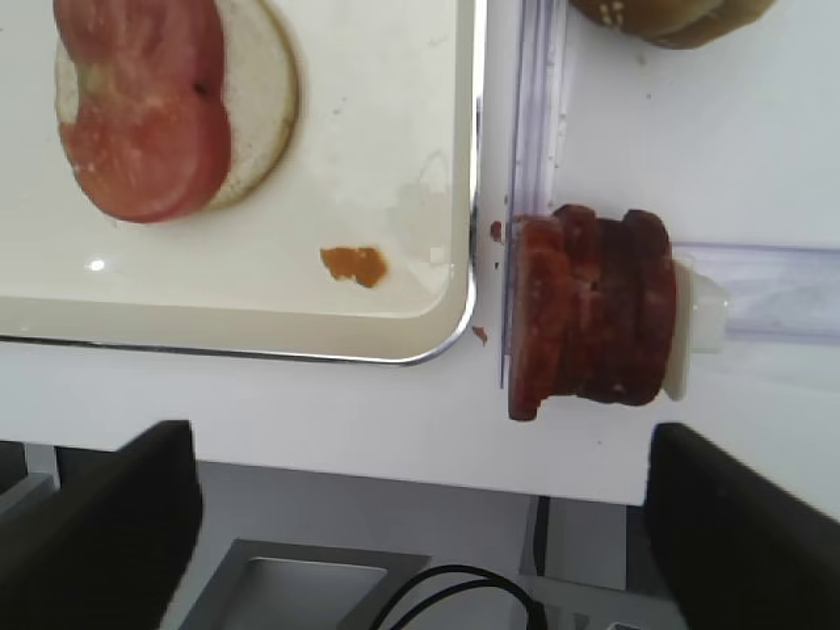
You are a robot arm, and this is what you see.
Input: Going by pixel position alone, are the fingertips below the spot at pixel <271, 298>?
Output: yes
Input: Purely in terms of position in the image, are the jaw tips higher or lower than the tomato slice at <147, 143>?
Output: lower
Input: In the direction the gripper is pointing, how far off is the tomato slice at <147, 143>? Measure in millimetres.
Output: 125 mm
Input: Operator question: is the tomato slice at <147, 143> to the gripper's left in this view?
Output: yes
